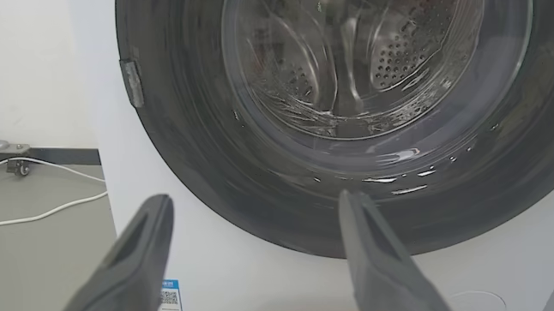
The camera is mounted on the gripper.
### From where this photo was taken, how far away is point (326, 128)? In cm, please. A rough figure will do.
51 centimeters

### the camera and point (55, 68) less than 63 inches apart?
yes

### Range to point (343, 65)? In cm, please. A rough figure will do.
48 centimeters

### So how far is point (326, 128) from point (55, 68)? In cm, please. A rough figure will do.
85 centimeters

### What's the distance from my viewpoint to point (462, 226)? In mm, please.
468 millimeters

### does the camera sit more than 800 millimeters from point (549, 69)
no

